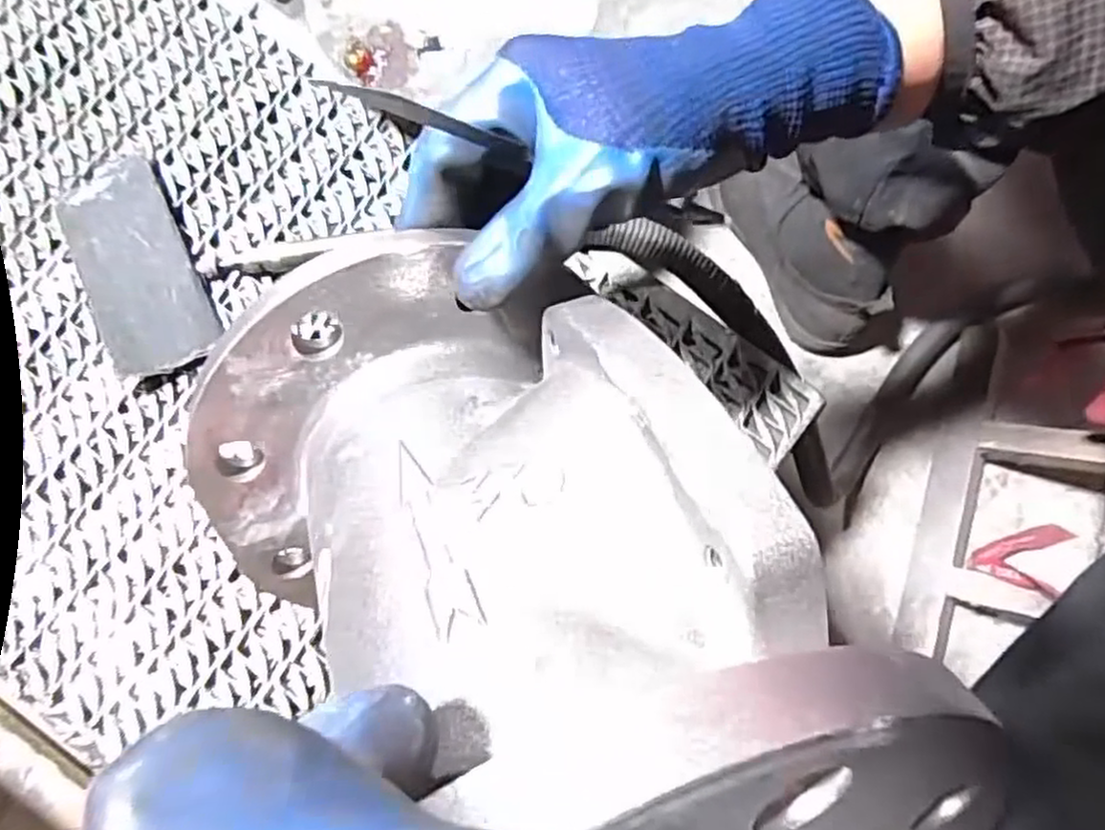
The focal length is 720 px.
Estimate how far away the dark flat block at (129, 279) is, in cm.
42.1
